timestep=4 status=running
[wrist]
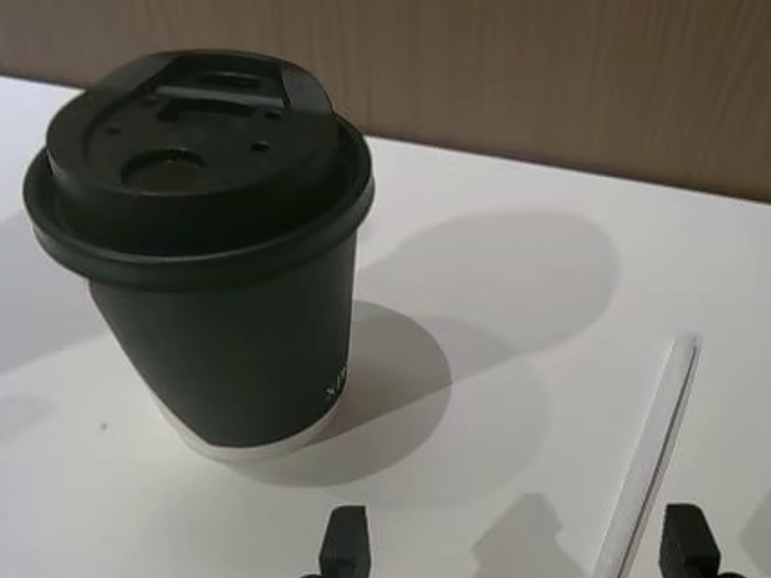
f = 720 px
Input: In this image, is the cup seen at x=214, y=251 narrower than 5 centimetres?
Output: No.
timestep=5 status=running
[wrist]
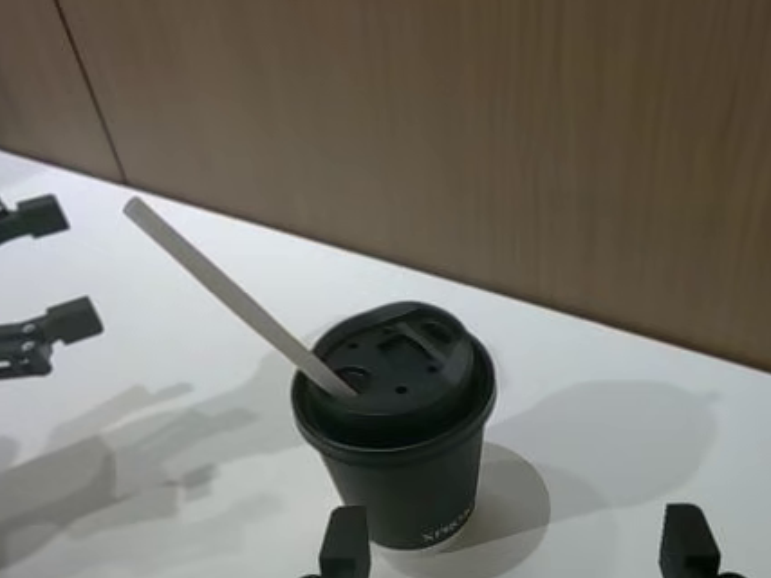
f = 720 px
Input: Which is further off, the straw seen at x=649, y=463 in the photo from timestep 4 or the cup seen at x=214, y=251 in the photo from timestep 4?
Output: The straw.
